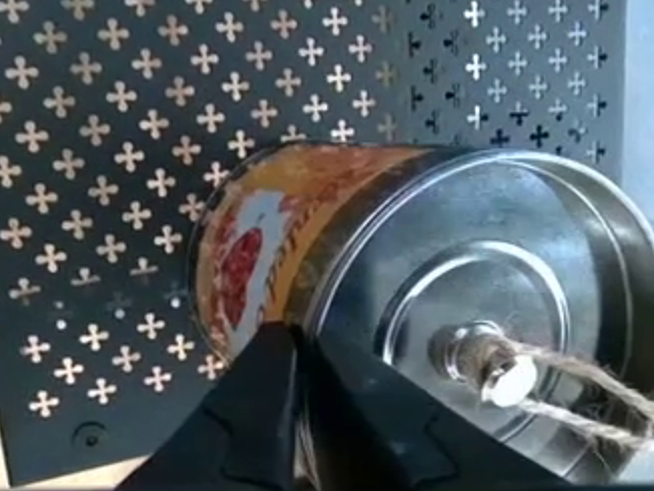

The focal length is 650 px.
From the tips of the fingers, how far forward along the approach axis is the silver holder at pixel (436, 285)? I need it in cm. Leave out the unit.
1.0
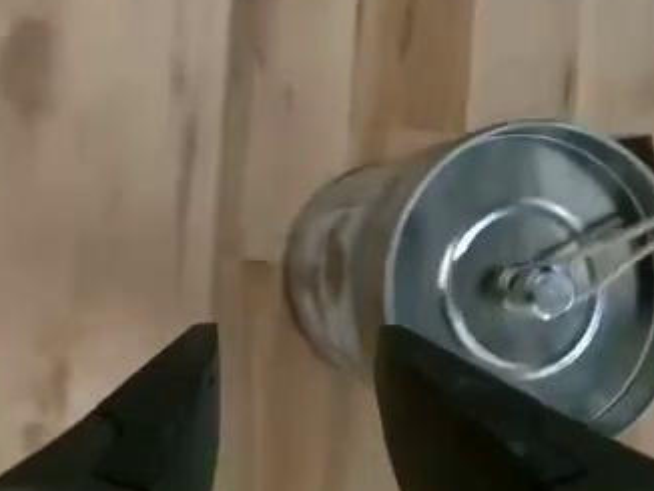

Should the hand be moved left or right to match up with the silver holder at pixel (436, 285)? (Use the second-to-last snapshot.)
right
